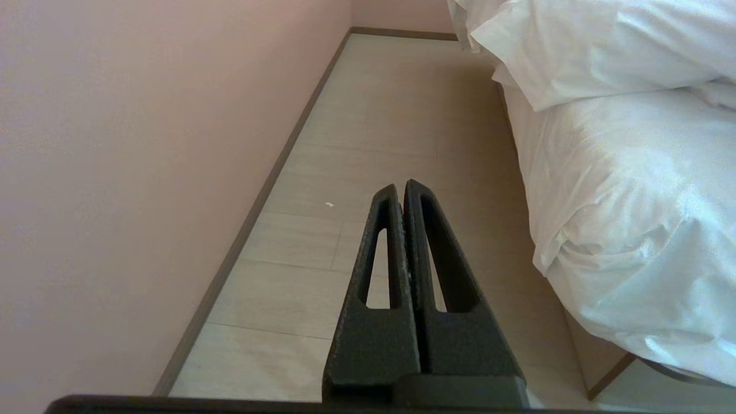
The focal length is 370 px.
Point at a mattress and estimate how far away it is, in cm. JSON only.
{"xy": [627, 156], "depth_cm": 46.6}
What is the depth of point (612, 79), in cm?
54.2
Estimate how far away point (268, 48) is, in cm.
105.5
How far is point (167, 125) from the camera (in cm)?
65.6
